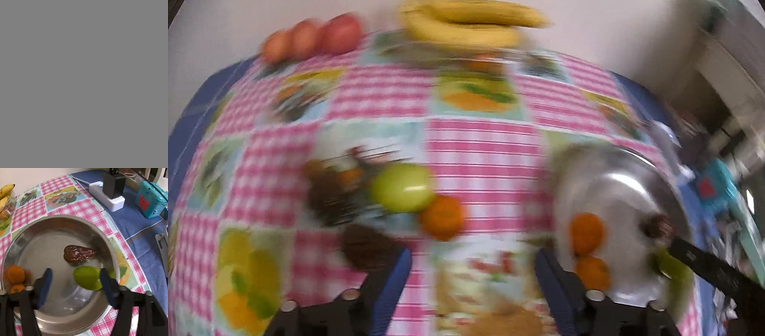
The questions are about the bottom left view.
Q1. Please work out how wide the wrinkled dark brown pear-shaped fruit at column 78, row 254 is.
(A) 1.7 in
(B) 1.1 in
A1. (B)

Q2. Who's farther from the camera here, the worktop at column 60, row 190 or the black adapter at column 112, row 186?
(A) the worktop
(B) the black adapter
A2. (A)

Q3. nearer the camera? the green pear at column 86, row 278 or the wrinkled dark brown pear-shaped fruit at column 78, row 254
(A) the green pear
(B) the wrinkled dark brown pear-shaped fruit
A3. (A)

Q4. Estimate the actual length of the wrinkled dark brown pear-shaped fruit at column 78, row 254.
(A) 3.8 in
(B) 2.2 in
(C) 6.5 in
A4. (B)

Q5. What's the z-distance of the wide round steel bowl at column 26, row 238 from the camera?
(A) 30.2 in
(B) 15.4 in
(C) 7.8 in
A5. (C)

